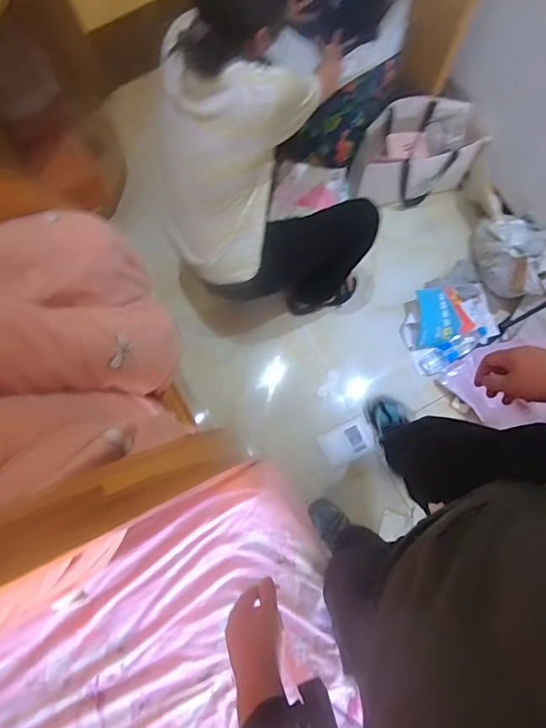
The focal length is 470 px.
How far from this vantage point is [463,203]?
1693 mm

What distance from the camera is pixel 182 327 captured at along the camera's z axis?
60.93 inches

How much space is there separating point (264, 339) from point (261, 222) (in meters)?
0.495

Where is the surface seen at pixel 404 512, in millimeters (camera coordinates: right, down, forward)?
(389, 441, 1410)

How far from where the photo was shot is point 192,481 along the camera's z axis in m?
0.736

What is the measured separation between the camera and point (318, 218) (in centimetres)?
137.1

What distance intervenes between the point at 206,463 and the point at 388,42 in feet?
3.869

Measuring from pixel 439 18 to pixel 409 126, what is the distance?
28.3 cm

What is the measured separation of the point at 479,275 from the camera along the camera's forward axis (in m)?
1.561

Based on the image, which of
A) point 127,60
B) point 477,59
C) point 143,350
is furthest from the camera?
point 127,60

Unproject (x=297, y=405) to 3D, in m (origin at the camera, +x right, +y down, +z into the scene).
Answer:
(0.080, 0.138, 1.577)

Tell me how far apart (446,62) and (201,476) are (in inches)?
56.25

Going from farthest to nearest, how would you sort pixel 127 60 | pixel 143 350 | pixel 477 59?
pixel 127 60
pixel 477 59
pixel 143 350

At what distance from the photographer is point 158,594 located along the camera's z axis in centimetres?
104.0

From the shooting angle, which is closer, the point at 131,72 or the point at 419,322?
the point at 419,322

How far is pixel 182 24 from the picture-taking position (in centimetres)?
94.3

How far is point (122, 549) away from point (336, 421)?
74.8 cm

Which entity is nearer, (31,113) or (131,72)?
(31,113)

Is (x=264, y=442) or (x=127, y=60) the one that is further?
(x=127, y=60)

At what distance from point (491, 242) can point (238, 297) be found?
0.795 meters

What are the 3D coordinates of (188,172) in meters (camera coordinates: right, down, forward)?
(-0.191, -0.433, 1.073)

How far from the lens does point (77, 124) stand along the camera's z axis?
56.39 inches

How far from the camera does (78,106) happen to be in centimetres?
142.7
